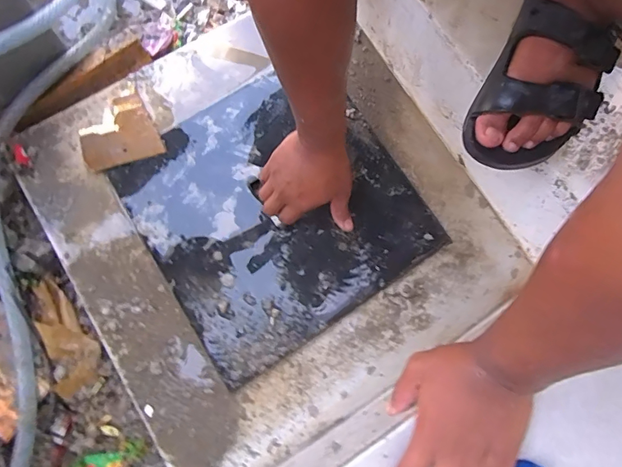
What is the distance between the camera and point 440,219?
580 mm

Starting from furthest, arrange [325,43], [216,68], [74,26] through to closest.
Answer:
[74,26] → [216,68] → [325,43]

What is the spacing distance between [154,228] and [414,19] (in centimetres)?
41.5

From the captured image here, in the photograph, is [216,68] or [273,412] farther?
[216,68]

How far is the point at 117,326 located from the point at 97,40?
0.43 meters

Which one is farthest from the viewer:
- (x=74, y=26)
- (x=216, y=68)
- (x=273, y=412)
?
(x=74, y=26)

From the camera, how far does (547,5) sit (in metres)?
0.36

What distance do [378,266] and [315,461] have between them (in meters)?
0.23

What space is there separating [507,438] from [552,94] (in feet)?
0.95

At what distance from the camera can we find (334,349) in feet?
1.85

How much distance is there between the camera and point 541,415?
386 mm

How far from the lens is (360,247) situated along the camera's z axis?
57.4 centimetres

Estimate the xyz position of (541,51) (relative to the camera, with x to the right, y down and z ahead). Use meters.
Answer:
(0.205, -0.162, 0.363)

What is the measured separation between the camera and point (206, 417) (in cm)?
55.2

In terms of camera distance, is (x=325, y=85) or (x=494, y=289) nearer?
(x=325, y=85)

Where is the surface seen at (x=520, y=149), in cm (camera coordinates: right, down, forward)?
(20.2, -8.2, 40.3)

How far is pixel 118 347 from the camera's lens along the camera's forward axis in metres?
0.57

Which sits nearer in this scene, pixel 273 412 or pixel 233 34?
pixel 273 412

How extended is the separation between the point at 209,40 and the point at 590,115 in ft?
1.66

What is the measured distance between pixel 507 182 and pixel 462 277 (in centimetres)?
14.0

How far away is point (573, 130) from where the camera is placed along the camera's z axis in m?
0.40

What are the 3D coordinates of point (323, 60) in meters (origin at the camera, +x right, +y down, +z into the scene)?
(0.011, -0.151, 0.363)

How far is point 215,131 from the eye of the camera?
59.8 centimetres
